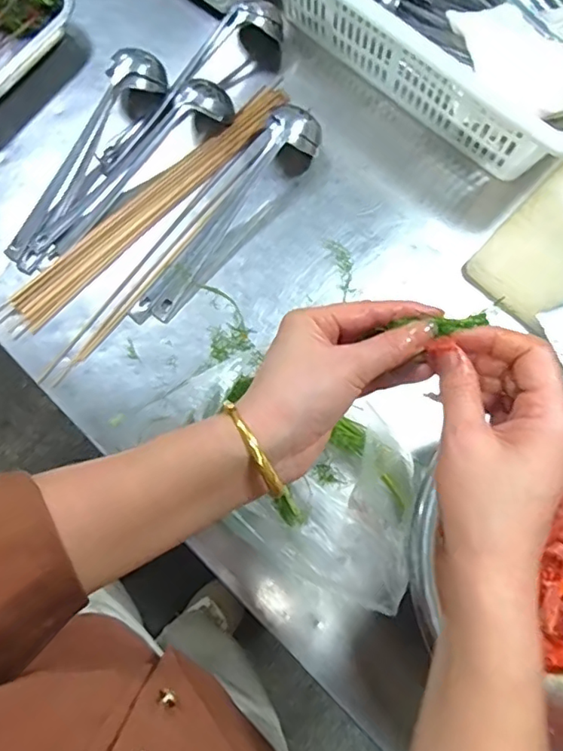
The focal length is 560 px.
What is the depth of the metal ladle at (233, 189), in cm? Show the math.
Endpoints: (312, 114), (130, 317)
Physical size ≈ 29.0 cm
Size in pixels = √((312 − 130)² + (317 − 114)²) = 273 px
Depth = focal length × physical size ÷ size in pixels = 560 × 29.0 ÷ 273 = 59.5 cm
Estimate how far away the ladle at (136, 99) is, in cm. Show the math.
Endpoints: (150, 53), (29, 274)
Physical size ≈ 27.6 cm
Size in pixels = √((150 − 29)² + (274 − 53)²) = 252 px
Depth = focal length × physical size ÷ size in pixels = 560 × 27.6 ÷ 252 = 61.3 cm
